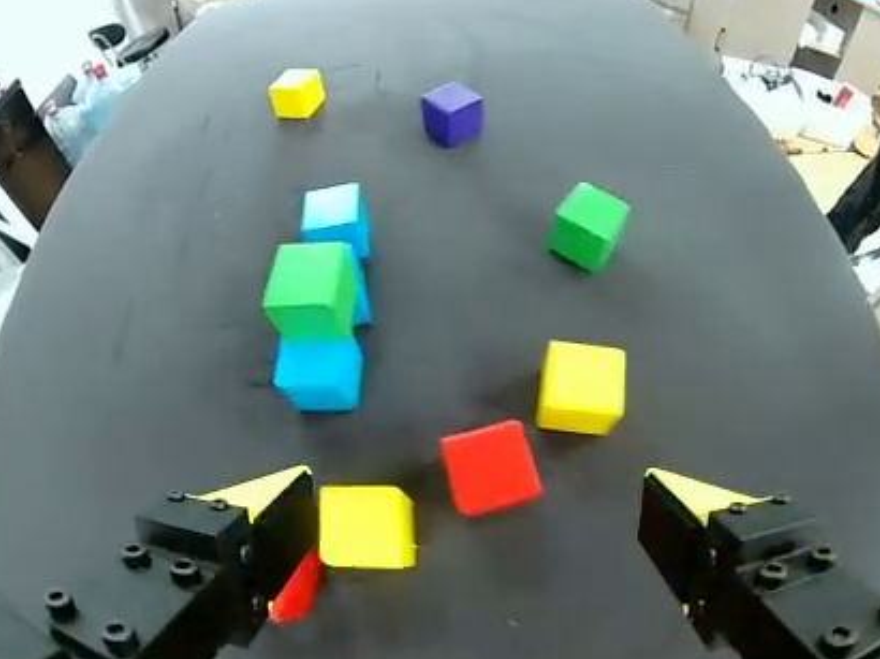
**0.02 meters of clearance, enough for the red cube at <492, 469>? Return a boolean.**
False

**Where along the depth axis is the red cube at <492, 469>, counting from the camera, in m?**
0.159 meters

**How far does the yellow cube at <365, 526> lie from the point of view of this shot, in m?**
0.145 meters

